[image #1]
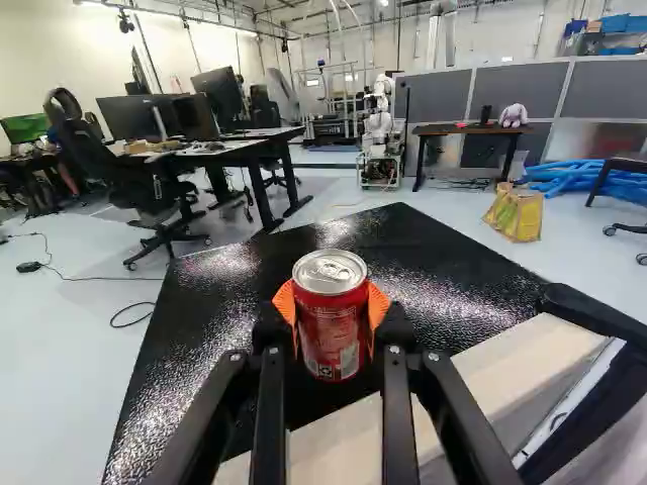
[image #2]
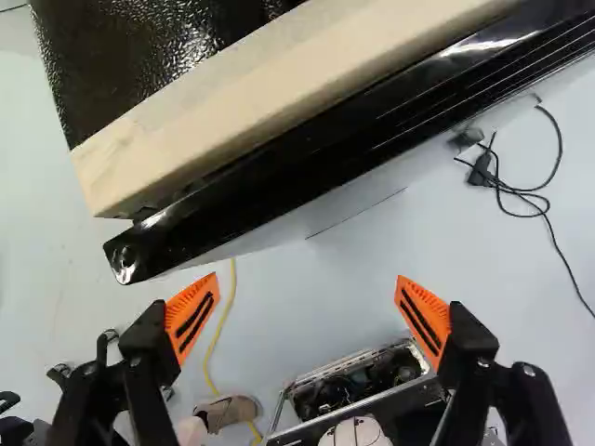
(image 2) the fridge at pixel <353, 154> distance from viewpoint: 0.15 metres.
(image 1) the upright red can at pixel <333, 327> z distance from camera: 0.17 metres.
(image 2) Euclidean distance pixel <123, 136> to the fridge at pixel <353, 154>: 0.16 metres.
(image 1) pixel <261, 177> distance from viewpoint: 2.01 metres.
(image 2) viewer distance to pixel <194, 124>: 0.14 metres.
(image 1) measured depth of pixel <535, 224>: 1.74 metres.
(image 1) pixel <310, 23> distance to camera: 5.95 metres.
